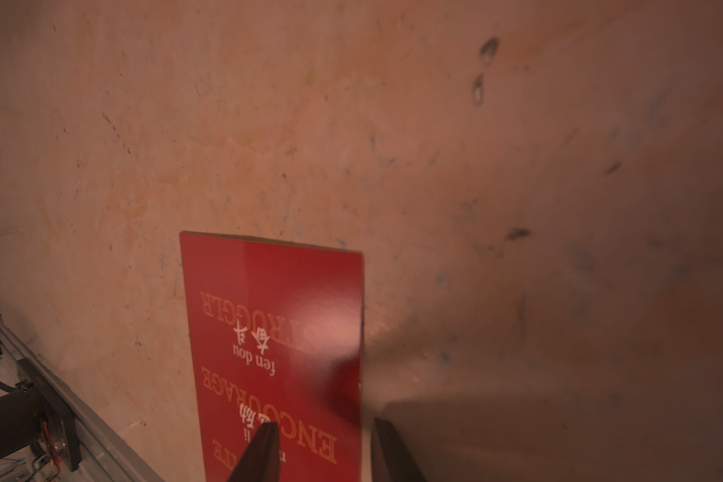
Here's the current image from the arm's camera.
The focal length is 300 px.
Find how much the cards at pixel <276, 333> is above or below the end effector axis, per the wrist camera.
0.5 in up
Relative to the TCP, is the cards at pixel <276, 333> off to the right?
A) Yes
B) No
B
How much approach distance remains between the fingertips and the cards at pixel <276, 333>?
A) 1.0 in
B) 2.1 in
A
